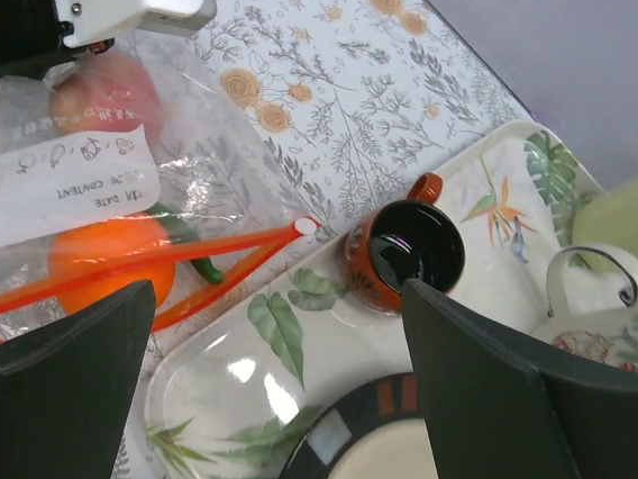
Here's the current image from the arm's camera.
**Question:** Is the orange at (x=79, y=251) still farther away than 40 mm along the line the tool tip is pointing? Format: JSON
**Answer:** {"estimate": true}

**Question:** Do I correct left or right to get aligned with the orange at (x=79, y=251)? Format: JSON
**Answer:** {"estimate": "left"}

